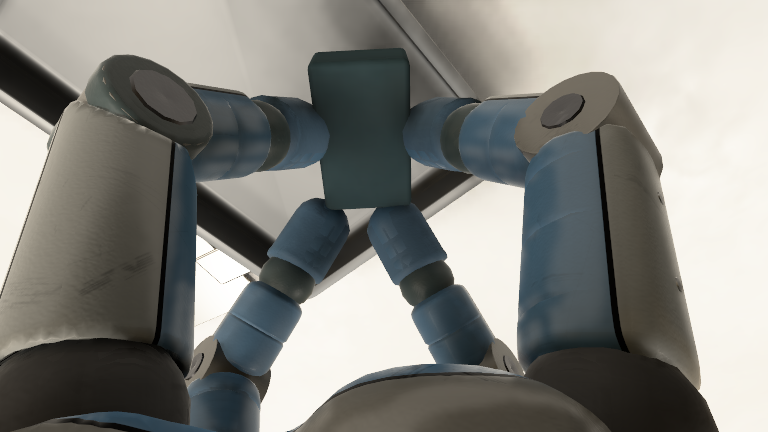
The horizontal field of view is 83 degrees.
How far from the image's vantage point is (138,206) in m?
0.061

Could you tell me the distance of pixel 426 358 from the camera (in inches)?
15.34

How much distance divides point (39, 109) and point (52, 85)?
0.021 metres

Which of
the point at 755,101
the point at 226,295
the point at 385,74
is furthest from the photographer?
the point at 226,295

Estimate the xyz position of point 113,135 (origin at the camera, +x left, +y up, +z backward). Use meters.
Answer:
(0.042, 0.012, -0.067)

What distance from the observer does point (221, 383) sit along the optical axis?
12.2cm

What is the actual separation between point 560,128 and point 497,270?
25.5 centimetres

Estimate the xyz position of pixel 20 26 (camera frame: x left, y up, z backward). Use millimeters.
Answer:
(176, 92, -210)

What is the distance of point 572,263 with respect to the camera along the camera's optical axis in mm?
60

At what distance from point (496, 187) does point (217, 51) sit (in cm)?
17.9

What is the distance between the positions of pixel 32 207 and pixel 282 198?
21.0 centimetres

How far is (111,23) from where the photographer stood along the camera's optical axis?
21.0 cm

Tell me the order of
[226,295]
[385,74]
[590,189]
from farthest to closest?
[226,295] → [385,74] → [590,189]

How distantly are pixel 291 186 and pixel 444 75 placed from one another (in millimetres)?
116

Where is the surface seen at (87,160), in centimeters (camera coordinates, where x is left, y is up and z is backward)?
(4.3, 0.8, -6.3)

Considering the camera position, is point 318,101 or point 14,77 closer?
point 318,101

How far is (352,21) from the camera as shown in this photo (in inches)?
8.26

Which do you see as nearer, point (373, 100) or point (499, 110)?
point (499, 110)

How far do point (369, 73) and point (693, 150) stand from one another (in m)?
0.237

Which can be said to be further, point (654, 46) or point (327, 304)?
point (327, 304)

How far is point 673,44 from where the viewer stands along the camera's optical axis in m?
0.226

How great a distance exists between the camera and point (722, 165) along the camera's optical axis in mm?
272

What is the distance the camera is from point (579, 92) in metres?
0.083
